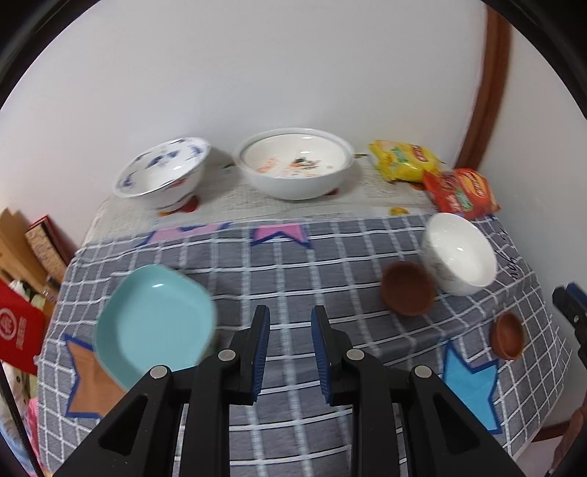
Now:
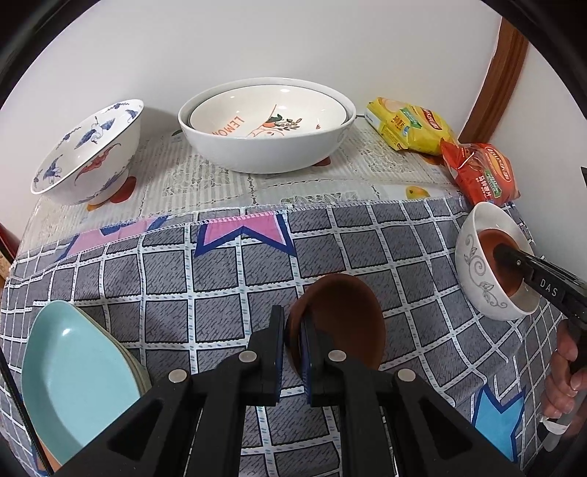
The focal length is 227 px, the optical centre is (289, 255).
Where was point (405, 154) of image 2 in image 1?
[396, 183]
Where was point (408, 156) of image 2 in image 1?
[398, 185]
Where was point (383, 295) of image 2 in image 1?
[367, 274]
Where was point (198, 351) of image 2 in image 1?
[251, 299]
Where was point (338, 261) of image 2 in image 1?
[339, 253]
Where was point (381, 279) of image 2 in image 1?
[366, 265]
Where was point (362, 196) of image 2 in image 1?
[357, 214]
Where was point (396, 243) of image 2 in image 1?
[379, 243]
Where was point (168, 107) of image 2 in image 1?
[220, 146]
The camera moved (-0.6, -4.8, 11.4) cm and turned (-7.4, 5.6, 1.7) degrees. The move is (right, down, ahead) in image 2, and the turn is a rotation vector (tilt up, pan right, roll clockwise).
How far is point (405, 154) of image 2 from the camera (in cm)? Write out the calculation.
Same point in image 1: (396, 183)
Lens distortion: too large to triangulate
Estimated depth: about 28.8 cm
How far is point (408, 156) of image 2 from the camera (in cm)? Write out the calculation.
Same point in image 1: (398, 185)
Lens distortion: too large to triangulate
Estimated depth: about 28.5 cm
